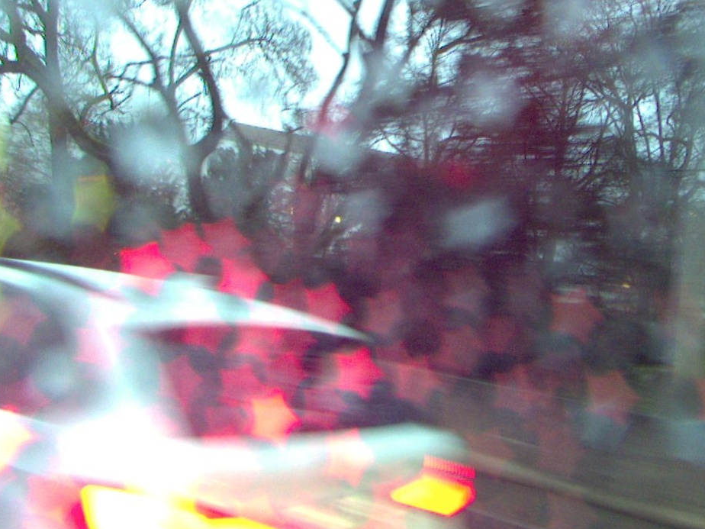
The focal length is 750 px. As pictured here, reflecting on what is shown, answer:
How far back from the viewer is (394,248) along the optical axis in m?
9.33

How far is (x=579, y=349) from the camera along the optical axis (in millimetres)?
8104

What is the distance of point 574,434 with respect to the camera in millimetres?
6227

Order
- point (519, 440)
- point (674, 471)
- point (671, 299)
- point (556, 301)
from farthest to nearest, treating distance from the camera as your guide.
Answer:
point (556, 301) > point (671, 299) > point (519, 440) > point (674, 471)

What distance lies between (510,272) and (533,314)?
569 mm

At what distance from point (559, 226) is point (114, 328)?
6454 mm

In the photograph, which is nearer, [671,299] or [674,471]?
[674,471]

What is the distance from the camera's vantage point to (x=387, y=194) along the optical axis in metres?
9.25

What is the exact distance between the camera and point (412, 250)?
9.25m

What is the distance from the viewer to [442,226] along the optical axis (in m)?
8.58

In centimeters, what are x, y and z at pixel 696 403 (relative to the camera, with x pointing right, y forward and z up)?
(295, 644, -115)

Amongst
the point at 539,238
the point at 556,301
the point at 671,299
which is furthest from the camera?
the point at 539,238

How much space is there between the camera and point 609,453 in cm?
601

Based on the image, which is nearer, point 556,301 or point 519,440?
point 519,440

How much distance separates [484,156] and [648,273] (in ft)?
7.15

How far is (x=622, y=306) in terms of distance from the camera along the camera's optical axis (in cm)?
818

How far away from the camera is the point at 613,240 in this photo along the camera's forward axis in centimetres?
805

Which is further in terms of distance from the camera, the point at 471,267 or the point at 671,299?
the point at 471,267

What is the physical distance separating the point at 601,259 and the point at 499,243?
3.84ft

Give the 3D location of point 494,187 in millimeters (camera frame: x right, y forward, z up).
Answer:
(1568, 8293, 808)

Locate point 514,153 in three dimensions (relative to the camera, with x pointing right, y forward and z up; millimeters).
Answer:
(1814, 8454, 1192)

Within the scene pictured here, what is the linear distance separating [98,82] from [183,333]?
1208cm

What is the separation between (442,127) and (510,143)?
2168 millimetres
